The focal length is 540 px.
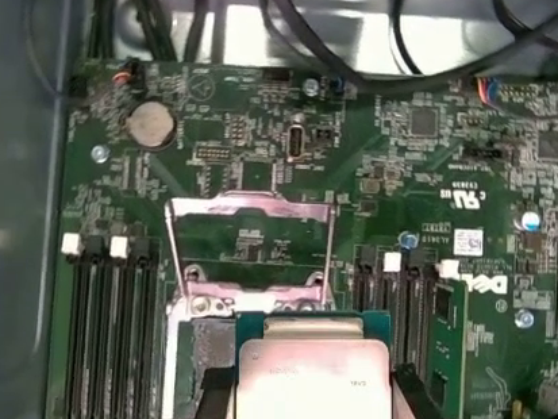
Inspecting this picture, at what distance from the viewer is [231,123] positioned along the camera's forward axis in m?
0.243

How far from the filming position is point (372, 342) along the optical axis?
0.153m

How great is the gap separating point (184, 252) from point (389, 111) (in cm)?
11.3

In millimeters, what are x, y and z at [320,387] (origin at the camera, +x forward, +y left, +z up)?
(149, -11, -48)

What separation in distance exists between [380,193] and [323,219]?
0.093 ft

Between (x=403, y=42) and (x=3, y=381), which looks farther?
(x=403, y=42)

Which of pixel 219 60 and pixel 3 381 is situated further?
pixel 219 60

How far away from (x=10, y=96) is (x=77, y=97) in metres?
0.038

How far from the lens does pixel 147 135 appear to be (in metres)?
0.238

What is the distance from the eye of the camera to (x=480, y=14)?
25.3 centimetres

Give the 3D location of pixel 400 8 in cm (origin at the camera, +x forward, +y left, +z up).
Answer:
(24.7, -5.8, 9.5)

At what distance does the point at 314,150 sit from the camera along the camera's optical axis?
0.242m

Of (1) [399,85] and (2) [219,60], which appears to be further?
(2) [219,60]

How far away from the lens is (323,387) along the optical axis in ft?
0.490

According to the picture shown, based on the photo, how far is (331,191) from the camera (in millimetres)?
242

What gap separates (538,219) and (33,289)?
219 millimetres

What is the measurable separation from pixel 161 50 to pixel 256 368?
0.166 metres

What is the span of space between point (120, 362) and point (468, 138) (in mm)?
185

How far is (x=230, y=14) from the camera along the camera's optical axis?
257mm

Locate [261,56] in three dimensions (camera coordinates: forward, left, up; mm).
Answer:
(256, 9, 74)

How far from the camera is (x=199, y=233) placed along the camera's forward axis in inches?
9.58
